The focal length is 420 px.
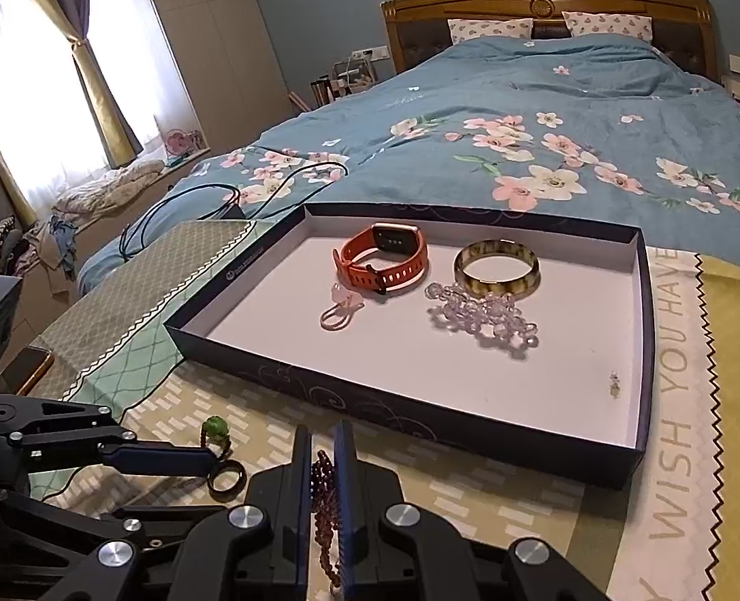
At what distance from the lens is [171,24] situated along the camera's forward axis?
1.906 metres

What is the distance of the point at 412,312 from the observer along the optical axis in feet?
0.913

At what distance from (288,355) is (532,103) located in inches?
35.85

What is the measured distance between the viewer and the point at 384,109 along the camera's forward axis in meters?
1.095

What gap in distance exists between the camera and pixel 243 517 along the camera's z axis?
73 mm

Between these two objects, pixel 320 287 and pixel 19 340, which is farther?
pixel 19 340

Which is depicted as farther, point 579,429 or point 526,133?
point 526,133

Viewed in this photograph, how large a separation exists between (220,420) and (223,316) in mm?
118

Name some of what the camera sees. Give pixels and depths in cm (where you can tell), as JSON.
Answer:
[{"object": "blue floral duvet", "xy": [554, 149], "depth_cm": 67.0}, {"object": "orange watch", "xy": [384, 265]}, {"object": "black ring", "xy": [226, 478]}, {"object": "black cable", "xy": [235, 196]}, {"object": "maroon beaded bracelet", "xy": [325, 495]}, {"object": "clear bead bracelet", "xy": [480, 311]}]

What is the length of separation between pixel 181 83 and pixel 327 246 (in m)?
2.389

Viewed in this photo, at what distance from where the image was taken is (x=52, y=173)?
185.0 cm

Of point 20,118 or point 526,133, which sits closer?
point 526,133

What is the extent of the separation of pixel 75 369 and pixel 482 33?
213.8 cm

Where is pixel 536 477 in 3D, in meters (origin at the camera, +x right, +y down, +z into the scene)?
(0.078, 0.078, 0.168)

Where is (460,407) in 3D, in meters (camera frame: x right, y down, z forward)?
(0.048, 0.054, 0.209)

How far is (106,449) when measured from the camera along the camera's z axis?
172 millimetres

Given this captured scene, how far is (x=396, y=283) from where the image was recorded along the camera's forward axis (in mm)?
300

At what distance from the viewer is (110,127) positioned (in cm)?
205.2
